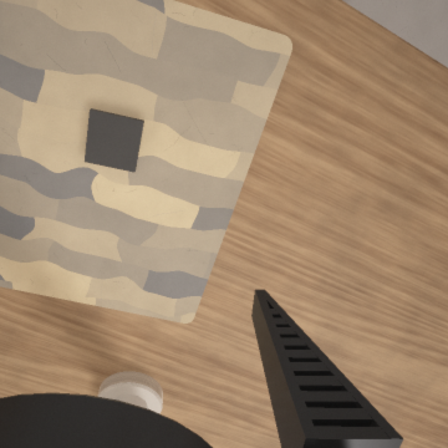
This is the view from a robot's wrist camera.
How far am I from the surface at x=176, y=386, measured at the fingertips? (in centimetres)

38.7 centimetres away.

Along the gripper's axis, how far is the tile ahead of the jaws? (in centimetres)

20.6 centimetres along the approach axis.

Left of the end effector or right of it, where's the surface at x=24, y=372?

left

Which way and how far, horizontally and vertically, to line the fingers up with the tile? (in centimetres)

3.8 centimetres left and 1.5 centimetres up.

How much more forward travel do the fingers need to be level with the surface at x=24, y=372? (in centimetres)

20.3 centimetres.

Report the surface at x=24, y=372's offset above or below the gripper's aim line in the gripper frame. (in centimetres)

I'd say 30.0 centimetres down.

